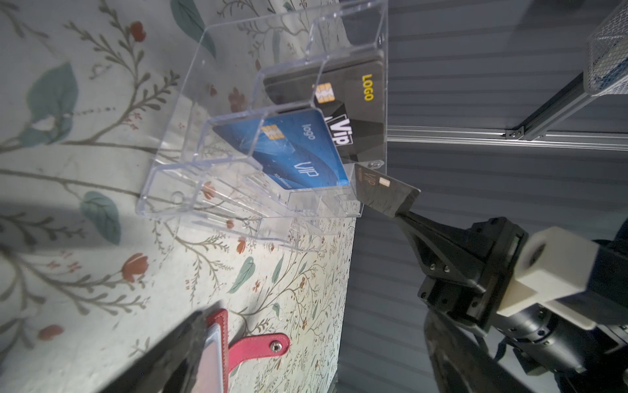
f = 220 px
Q: With view-space z negative in front of the camera, would the black VIP credit card at (384, 194) or the blue card at (295, 152) have a z of greater magnitude? Answer the blue card at (295, 152) or the black VIP credit card at (384, 194). Answer in JSON.
A: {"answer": "the black VIP credit card"}
Q: Should the photographer's focus distance for the black VIP credit card at (384, 194) be set farther or nearer compared with that for the blue card at (295, 152)? Answer in JSON.
A: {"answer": "farther"}
